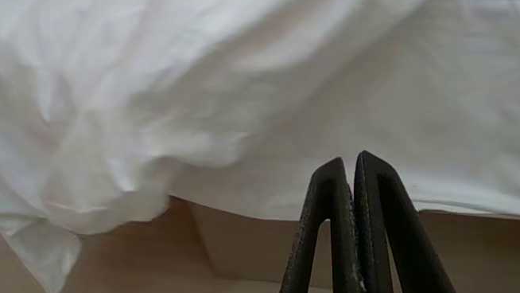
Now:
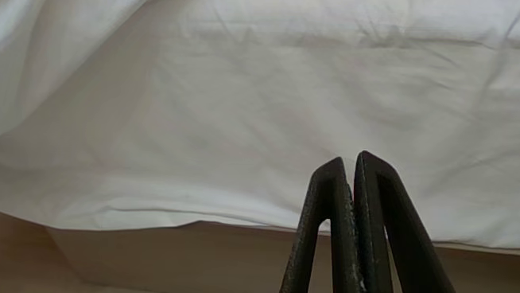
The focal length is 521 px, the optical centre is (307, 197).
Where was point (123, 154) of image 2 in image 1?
[342, 140]
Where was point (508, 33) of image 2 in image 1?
out of view
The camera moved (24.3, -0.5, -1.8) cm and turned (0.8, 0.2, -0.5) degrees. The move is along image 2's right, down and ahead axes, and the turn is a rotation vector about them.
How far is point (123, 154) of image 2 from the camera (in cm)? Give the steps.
In image 1: (342, 140)
Lens distortion: small
Without the rotation = (342, 140) rotated by (-0.8, -0.2, 0.5) degrees = (341, 148)
Disparity in x = 341 - 123 = 218 px
Pixels from centre = 341 - 307 = 34 px
Depth = (focal length * move right - pixels from centre * move ahead) / disparity = (521 * 24.3 - 34 * (-1.8)) / 218 = (12660.3 - (-61.2)) / 218 = 12721.5 / 218 = 58.4 cm
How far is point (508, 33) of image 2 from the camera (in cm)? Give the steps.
In image 1: out of view, so can't triangulate
Depth by eye: about 41.0 cm
